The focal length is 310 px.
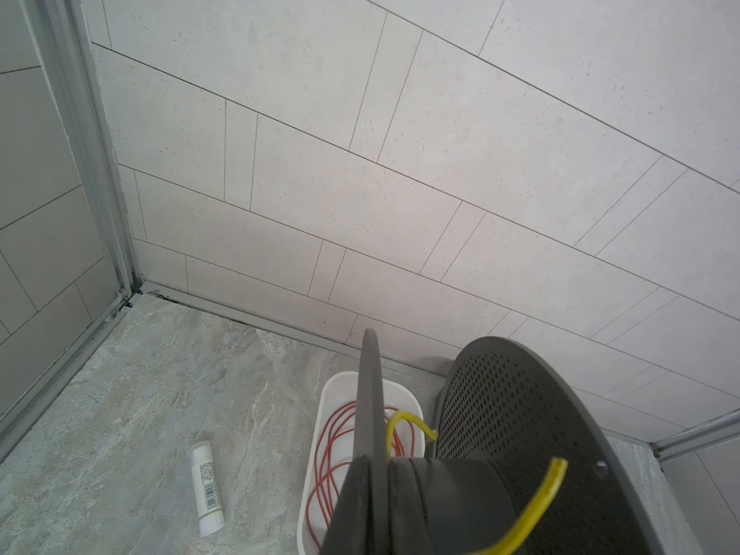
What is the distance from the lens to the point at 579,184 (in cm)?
38.6

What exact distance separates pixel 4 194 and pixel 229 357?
309 millimetres

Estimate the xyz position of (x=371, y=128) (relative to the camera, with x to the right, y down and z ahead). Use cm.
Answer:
(0.1, -16.2, 37.4)

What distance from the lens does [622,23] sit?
29.5 cm

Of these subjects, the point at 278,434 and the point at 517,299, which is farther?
the point at 517,299

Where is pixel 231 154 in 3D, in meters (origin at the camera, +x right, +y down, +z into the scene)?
(-0.181, -0.148, 0.412)

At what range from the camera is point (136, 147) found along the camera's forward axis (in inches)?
16.45

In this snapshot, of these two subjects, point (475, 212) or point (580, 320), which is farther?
point (580, 320)

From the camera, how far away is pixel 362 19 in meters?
0.314

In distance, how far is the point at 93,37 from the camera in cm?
34.8

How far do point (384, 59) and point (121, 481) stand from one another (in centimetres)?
53.5

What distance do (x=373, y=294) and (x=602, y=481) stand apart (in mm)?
454

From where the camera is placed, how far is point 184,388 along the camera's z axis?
1.462ft

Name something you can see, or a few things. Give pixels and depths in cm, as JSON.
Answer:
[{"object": "small white tube", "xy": [205, 490], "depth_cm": 35.5}]

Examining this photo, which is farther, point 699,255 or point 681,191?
point 699,255

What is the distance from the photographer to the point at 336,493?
0.410m

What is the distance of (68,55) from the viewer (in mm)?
333

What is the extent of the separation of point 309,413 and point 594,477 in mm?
450
